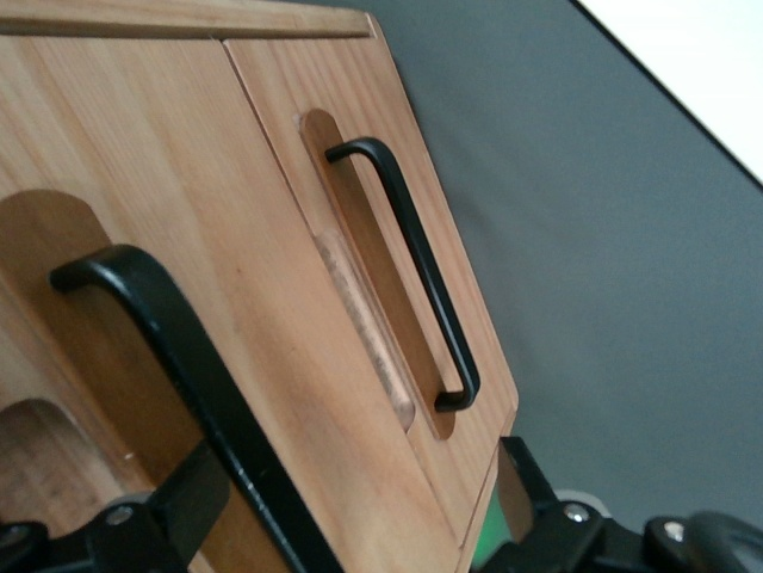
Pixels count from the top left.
how far to strafe and how far to raise or lower to aim at the handle at (123, 269)
Report lengths in centimeters. -> 5.5 centimeters left and 6.3 centimeters up.
distance from camera to the handle at (123, 269) (centimeters)? -> Somewhere near 11.2 centimeters.
